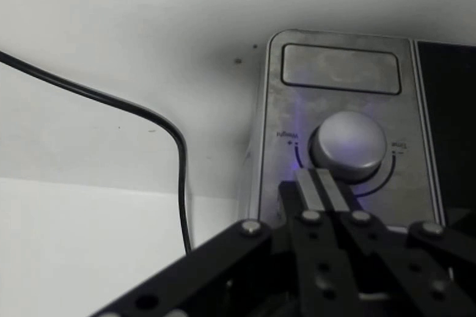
Which is safer from a crop that removes the top part of the photo, the round knob or the rectangular button near [348, 70]? The round knob
Ranked by vertical place in the image, with rank 1 nearest the top edge, which of the rectangular button near [348, 70] or the round knob has the lower-numbered rank? The rectangular button
To keep the round knob in the shot while discarding one half, right or left, which half goes? Left
Is the rectangular button near [348, 70] closer to the image's right edge than to its left edge? Yes
